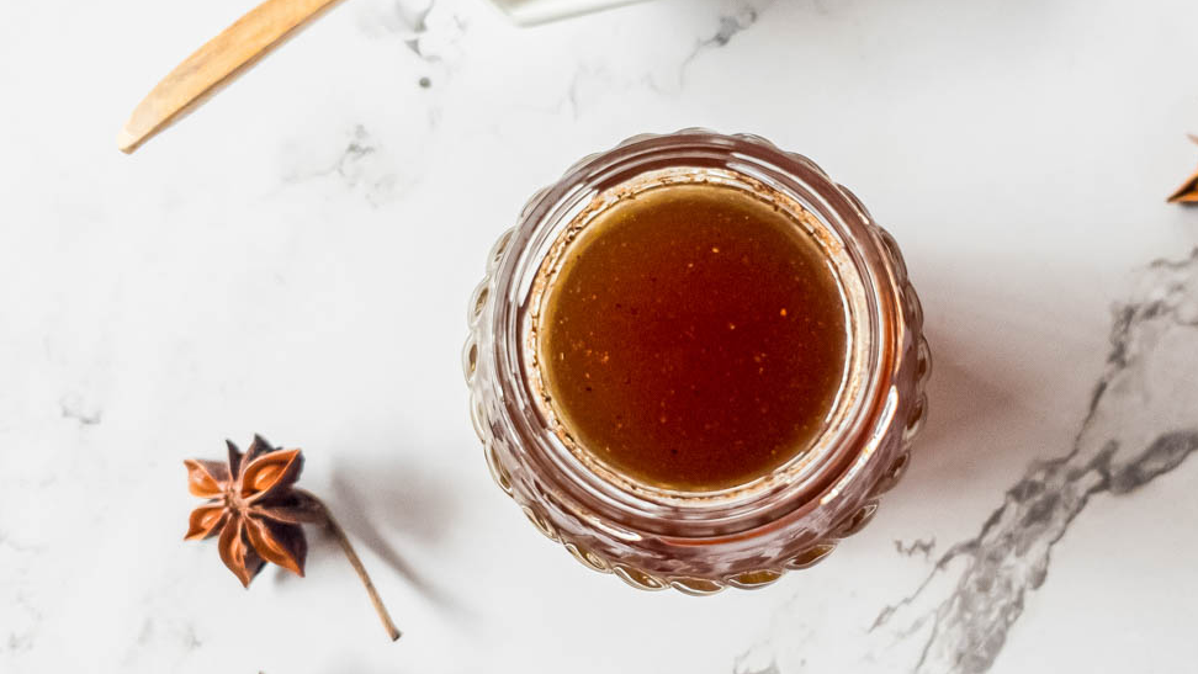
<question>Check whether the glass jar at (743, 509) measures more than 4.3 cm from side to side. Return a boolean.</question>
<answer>True</answer>
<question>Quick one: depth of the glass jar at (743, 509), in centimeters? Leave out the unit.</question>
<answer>32.1</answer>
